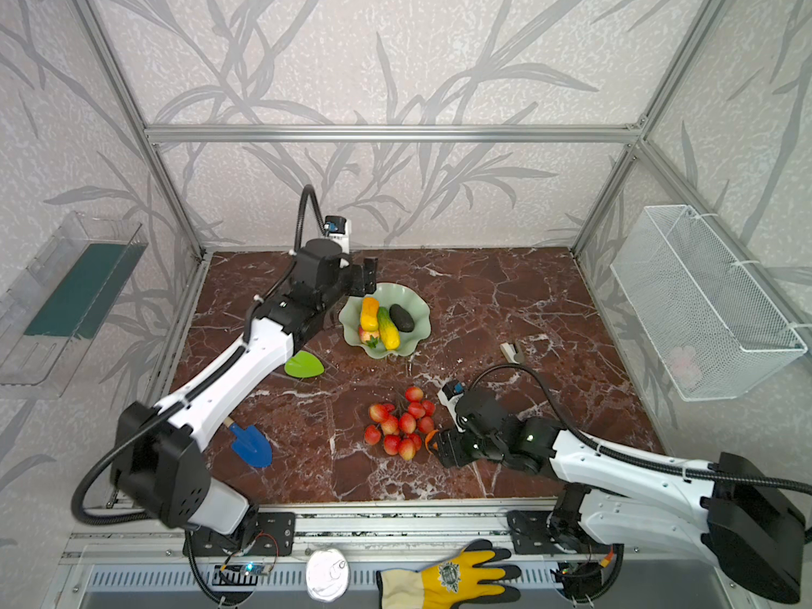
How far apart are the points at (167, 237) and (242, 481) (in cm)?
68.6
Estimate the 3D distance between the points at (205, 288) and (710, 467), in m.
1.120
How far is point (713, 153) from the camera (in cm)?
79.9
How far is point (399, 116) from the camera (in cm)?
95.9
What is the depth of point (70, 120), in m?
0.757
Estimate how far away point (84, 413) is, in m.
0.798
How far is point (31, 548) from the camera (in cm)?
67.0
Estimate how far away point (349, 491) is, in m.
0.806
